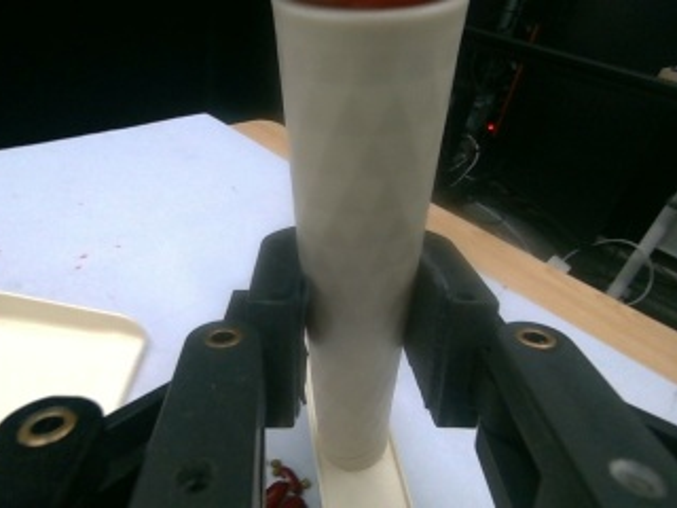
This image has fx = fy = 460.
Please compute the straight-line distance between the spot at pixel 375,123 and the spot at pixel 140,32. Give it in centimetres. 120.5
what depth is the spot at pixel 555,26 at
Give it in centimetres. 165.9
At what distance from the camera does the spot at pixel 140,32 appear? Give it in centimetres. 105.3
